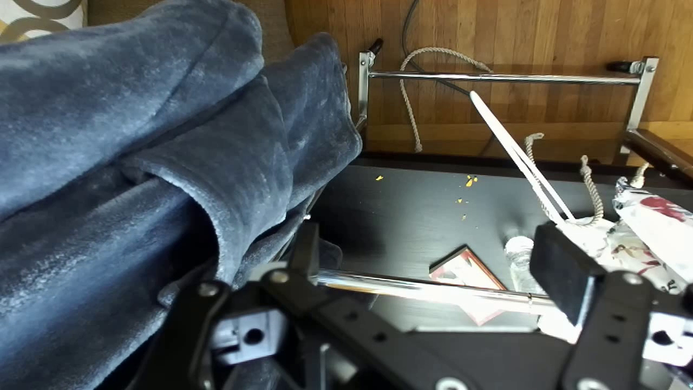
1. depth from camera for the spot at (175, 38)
approximately 26 cm
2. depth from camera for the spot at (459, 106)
approximately 116 cm
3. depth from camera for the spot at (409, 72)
approximately 107 cm
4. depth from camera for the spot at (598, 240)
approximately 74 cm
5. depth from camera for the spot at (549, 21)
approximately 103 cm
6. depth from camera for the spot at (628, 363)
approximately 8 cm
